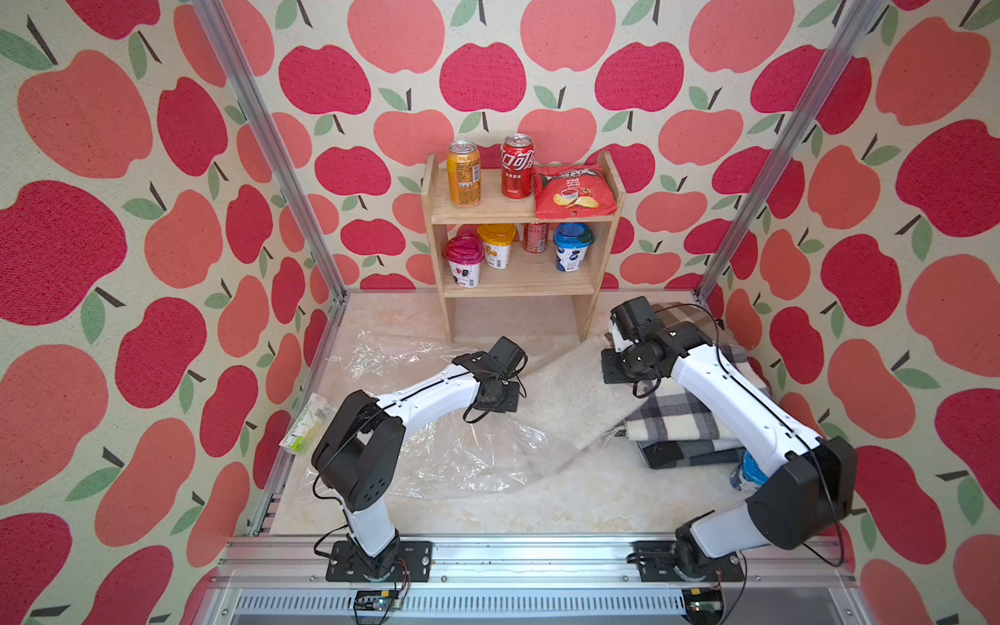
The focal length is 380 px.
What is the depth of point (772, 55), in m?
0.786
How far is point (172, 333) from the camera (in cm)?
63.2
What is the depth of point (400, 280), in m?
1.241
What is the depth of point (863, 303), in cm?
71.0
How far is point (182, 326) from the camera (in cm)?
65.1
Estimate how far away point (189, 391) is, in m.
0.671
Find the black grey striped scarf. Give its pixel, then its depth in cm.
(657, 454), 85.0 cm
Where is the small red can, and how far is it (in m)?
(536, 236), 0.980 m
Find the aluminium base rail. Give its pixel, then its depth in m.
(484, 575), 0.754 m
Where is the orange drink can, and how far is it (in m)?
(463, 157), 0.718 m
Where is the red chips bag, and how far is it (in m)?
(560, 192), 0.765 m
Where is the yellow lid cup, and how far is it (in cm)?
(497, 239), 92.4 cm
